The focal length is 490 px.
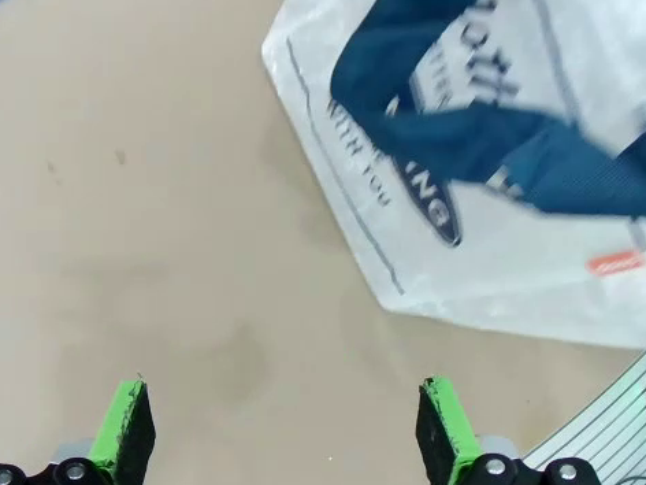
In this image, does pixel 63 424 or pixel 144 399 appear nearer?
pixel 144 399

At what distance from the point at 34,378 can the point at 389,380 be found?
29.3cm

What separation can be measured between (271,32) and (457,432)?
338 mm

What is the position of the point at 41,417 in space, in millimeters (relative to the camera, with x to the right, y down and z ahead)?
(-230, 142, 342)

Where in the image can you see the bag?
[572,271]

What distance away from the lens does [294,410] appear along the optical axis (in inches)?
14.93

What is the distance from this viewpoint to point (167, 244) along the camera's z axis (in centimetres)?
36.7

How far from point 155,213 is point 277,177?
99 mm

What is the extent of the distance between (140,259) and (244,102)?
149mm

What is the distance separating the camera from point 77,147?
35.6 cm

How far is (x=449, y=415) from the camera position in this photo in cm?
11.5

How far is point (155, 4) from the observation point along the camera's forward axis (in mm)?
368

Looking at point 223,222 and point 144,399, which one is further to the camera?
point 223,222

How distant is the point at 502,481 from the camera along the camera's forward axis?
0.293 ft

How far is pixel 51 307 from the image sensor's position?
1.144 ft

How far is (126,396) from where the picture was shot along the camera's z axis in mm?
122

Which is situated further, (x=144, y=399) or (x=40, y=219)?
(x=40, y=219)

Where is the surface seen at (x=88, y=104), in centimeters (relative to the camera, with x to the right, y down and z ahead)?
(-18.9, -11.2, 35.8)
